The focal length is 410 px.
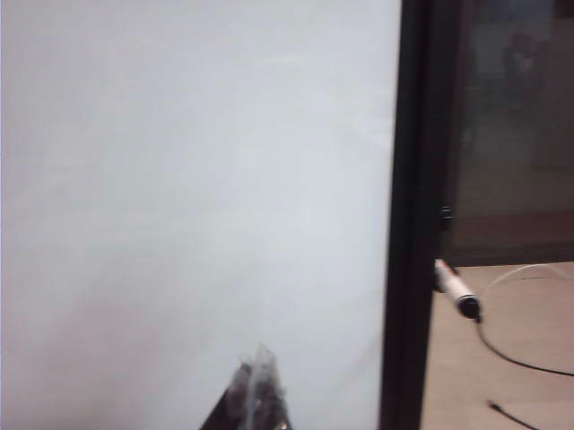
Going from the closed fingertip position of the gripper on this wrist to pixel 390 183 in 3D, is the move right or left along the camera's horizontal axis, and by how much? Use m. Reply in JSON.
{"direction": "right", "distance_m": 0.084}

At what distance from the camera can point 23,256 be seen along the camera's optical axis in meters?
0.327

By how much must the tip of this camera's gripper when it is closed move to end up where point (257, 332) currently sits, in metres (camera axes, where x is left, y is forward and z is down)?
(0.021, 0.256, 0.066)

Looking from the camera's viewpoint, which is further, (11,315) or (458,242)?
(458,242)

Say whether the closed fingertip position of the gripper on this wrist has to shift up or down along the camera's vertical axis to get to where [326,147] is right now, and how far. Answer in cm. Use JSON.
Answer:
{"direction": "up", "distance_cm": 8.6}

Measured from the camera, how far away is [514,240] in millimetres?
2086

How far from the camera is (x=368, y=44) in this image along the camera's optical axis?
0.919 feet

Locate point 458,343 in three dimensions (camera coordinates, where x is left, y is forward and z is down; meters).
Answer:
(-0.624, 1.537, 0.487)

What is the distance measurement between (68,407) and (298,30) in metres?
0.378

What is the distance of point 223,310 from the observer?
0.345 m

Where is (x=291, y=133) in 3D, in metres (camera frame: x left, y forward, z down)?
(0.000, 0.298, -0.058)

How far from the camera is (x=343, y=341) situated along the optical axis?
357mm

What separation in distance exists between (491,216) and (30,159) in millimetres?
2101

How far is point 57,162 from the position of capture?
0.303 m

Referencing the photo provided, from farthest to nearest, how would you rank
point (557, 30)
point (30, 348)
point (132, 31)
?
point (557, 30) → point (30, 348) → point (132, 31)

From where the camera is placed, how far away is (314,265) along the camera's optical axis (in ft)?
1.092

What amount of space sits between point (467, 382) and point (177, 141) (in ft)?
4.517

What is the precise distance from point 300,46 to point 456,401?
4.304 feet

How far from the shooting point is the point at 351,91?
0.948ft

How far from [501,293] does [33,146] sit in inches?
77.94

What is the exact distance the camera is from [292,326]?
1.150ft

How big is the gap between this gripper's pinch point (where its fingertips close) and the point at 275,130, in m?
0.224

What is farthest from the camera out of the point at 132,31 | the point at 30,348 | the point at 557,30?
the point at 557,30

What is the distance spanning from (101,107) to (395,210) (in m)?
0.228

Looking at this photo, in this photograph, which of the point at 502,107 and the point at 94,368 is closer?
the point at 94,368

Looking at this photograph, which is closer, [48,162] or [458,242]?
[48,162]

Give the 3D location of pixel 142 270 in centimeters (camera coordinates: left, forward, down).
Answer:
(12.2, 33.2, 4.6)
